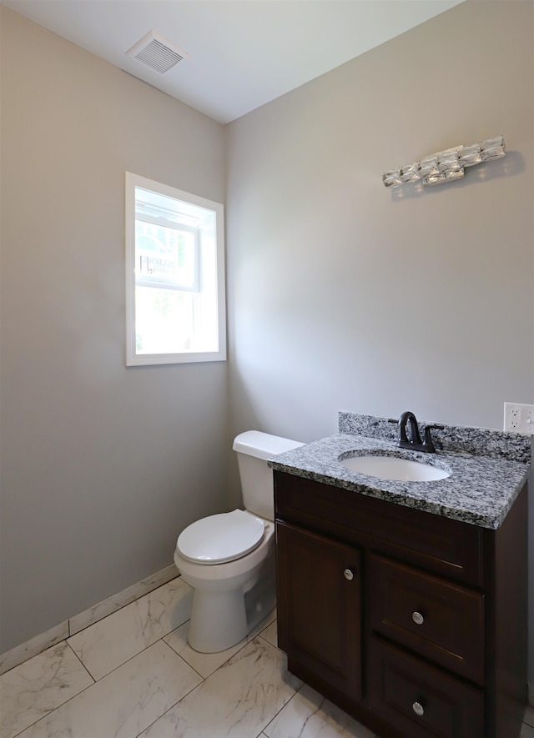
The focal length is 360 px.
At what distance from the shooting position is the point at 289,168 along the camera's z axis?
1.98 m

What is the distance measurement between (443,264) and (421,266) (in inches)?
3.4

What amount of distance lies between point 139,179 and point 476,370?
1864 millimetres

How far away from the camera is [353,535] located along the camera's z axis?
1.20 meters

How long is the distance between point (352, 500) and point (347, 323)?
35.5 inches

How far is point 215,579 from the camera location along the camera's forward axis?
4.87 ft

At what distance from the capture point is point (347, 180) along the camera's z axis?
1.76 metres

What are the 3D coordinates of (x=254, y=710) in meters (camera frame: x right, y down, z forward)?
(-0.04, 1.25, 1.32)

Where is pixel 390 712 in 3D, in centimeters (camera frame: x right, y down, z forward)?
(39, 109, 115)

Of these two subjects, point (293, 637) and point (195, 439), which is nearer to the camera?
point (293, 637)

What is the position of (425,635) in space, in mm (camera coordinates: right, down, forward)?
(465, 780, 1053)

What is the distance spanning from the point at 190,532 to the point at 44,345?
3.56 feet

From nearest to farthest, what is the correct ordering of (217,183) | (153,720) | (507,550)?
(507,550) → (153,720) → (217,183)

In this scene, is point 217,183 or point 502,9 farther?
point 217,183

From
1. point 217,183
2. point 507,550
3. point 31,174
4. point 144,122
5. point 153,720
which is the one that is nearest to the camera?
point 507,550

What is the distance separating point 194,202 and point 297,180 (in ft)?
2.10

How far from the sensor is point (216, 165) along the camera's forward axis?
2283mm

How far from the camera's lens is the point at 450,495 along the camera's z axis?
105 cm

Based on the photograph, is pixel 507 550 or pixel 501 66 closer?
pixel 507 550

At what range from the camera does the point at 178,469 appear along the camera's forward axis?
213cm

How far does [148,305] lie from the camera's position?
6.98ft

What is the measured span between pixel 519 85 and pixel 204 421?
2.11m

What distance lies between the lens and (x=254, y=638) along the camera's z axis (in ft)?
5.43
